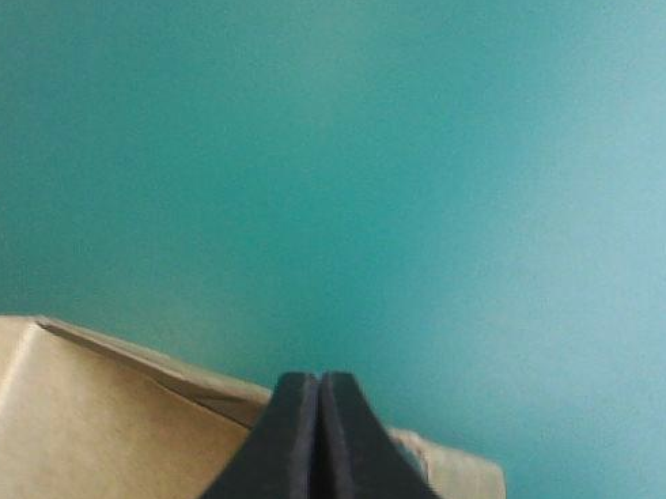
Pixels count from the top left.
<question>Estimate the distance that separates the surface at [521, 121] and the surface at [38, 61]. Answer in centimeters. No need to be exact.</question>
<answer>32 cm</answer>
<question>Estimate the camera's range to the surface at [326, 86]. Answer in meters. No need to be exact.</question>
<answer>0.38 m</answer>
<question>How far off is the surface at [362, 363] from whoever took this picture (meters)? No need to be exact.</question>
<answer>0.34 m</answer>
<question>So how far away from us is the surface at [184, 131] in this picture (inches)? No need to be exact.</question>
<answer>16 in</answer>
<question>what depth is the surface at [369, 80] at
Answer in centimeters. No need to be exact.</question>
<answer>38 cm</answer>
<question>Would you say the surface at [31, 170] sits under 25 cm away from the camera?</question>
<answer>no</answer>
